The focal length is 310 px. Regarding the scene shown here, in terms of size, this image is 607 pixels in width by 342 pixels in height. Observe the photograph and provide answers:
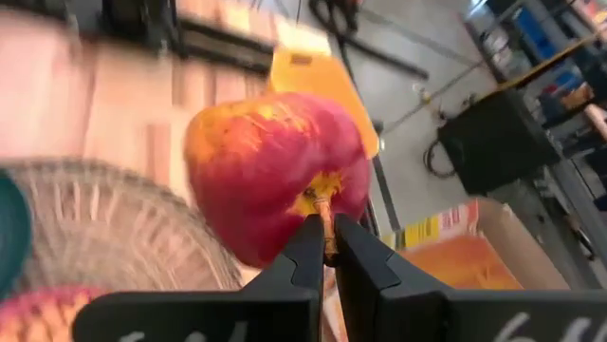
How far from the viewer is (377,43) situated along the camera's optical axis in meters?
2.67

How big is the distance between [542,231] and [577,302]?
3.17 meters

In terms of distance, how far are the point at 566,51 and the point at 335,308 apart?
10.204 ft

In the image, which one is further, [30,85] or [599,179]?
[599,179]

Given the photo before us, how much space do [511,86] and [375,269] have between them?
2.59 metres

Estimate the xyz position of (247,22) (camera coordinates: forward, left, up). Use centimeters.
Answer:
(58.3, 10.4, 28.8)

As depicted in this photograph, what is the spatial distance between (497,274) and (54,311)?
32.6cm

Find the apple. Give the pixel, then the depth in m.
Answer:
(276, 176), 0.100 m

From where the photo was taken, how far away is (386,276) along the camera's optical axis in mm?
63

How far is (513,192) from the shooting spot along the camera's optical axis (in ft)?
8.37

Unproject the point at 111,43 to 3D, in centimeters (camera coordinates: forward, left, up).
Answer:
(42.8, 26.9, 18.3)

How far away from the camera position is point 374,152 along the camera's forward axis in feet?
1.58

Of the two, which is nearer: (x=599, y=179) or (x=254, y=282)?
(x=254, y=282)

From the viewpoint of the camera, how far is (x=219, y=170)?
0.347 feet

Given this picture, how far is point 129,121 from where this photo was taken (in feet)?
1.28

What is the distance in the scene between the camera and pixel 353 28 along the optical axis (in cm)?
255.3

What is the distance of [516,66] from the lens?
3672mm

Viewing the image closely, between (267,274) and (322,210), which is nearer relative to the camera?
(267,274)
